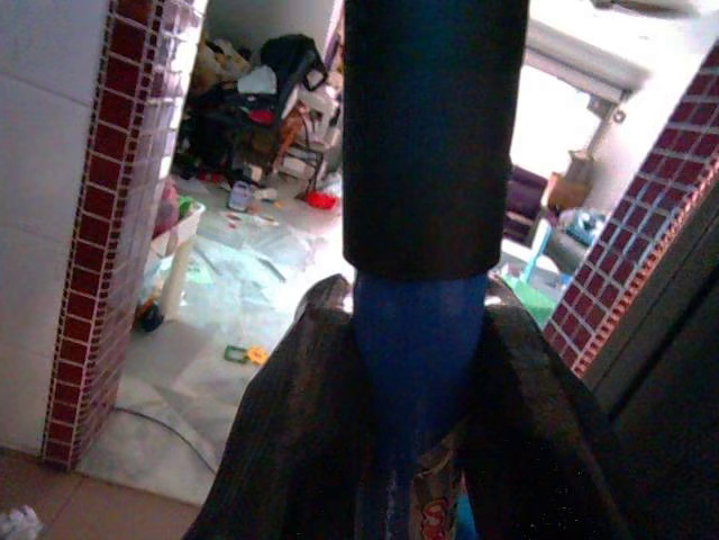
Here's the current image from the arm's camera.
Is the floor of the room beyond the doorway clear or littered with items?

Littered with items

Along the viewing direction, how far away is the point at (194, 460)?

40.6 in

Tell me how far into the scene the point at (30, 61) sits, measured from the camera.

25.4 in

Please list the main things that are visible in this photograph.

Blue and black cylindrical object, gripper fingers, tiled doorway, cluttered room

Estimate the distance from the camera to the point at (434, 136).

2.3 in

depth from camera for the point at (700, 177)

29.9 in

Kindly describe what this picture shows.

A dark gripper is positioned around a blue cylindrical object with a black upper section, in front of a doorway edged with dark red tiles that opens onto an untidy room.

